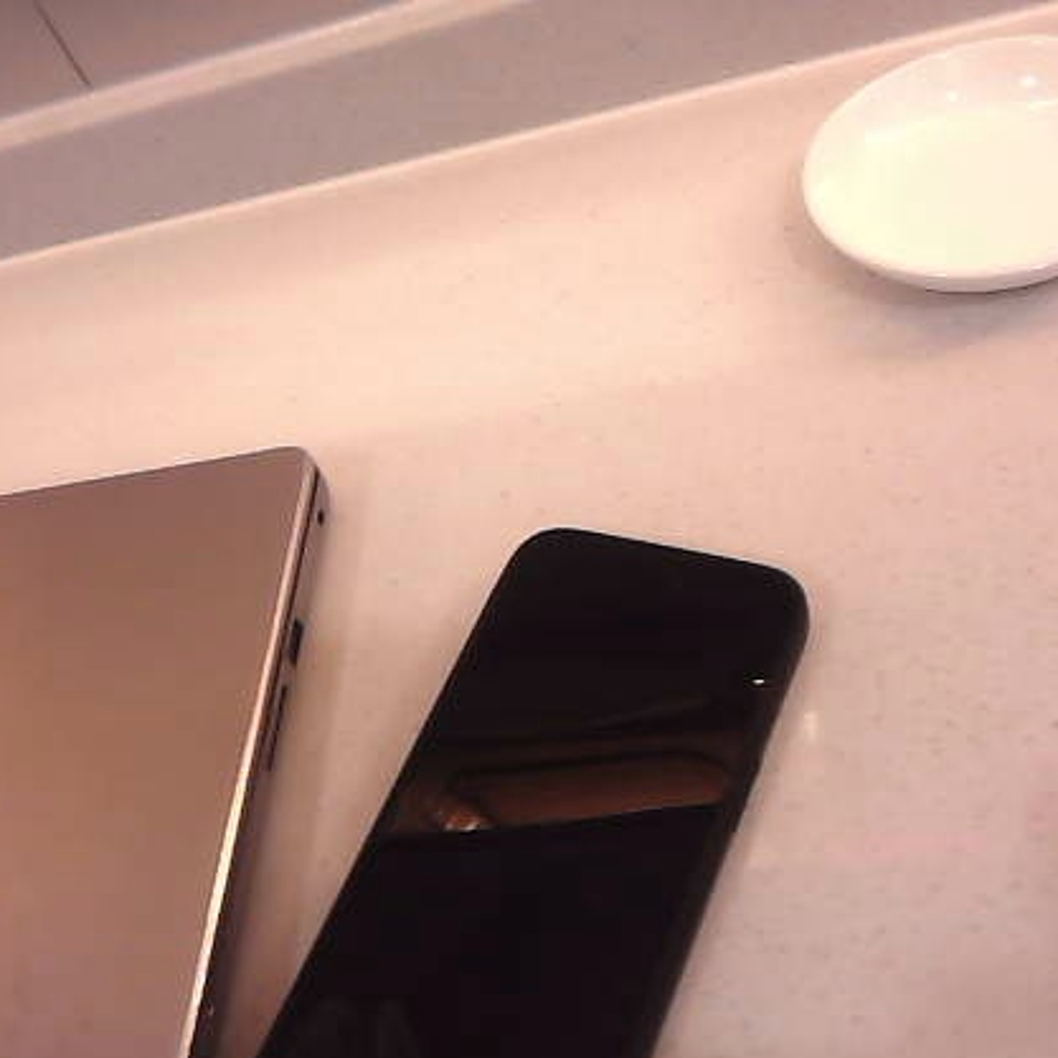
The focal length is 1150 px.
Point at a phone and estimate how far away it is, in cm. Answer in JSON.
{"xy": [536, 866], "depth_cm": 25.8}
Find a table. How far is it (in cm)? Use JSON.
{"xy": [967, 764], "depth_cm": 25.2}
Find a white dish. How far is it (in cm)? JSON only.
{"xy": [998, 158], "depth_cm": 34.0}
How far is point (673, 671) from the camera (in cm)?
27.5
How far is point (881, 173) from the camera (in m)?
0.349
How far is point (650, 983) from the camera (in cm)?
23.7
